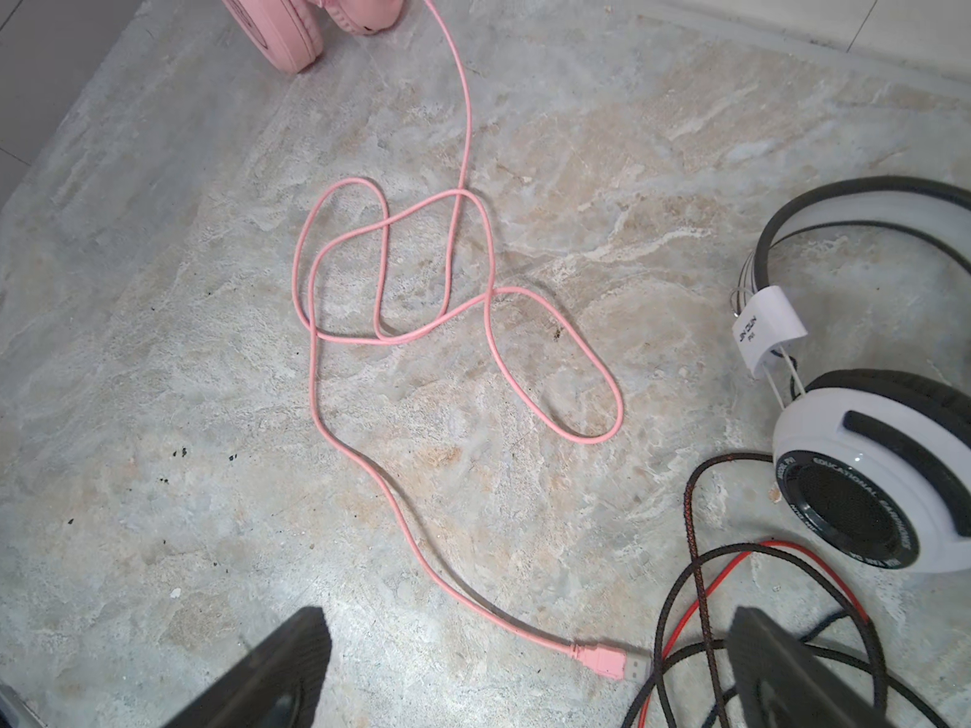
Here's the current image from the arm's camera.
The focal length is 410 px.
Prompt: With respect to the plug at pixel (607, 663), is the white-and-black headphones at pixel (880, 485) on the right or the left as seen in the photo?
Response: Right

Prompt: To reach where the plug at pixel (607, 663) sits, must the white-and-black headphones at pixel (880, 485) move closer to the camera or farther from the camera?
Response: Farther

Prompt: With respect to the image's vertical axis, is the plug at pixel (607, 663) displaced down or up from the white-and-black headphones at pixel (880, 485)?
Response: Down

